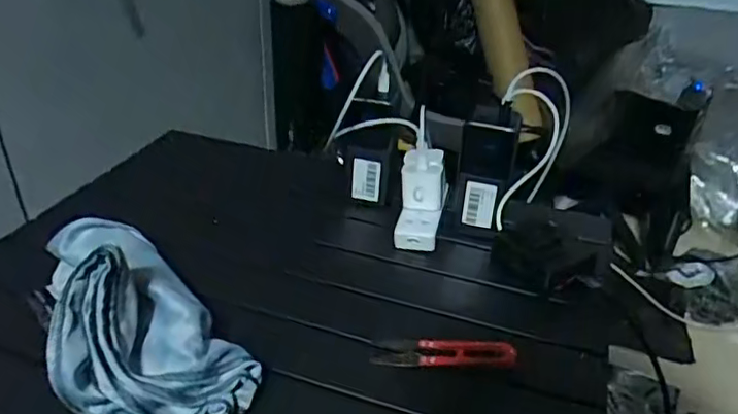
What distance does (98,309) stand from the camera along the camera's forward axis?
1.315 ft

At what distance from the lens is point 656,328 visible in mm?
1123

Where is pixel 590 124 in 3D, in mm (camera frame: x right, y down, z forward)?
(423, -159, 1159)

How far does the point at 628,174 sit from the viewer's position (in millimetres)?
1315

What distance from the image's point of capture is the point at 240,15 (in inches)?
45.62

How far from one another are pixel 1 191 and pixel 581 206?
1.104 m

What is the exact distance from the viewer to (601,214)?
1.376 m

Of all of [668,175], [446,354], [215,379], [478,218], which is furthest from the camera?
[668,175]

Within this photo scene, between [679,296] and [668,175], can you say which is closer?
[679,296]

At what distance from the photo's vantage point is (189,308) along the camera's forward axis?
458mm

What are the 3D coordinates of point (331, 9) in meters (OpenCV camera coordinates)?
(-0.072, -0.377, 1.155)

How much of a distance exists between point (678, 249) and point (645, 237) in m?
0.128

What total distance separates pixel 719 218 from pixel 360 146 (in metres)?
1.158

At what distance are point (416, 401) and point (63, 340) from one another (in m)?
0.529

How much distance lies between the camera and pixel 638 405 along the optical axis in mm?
1003

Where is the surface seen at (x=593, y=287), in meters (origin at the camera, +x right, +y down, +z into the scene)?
(0.213, 0.077, 0.574)

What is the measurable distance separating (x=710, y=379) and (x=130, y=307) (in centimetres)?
102.2

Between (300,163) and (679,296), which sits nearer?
(300,163)

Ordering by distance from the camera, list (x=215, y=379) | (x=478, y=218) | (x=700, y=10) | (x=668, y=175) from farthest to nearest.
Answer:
(x=668, y=175)
(x=700, y=10)
(x=478, y=218)
(x=215, y=379)

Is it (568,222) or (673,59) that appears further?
(568,222)

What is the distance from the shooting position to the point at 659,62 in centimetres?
115.4

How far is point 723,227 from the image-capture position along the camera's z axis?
1.445m

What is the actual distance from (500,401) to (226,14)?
809 mm
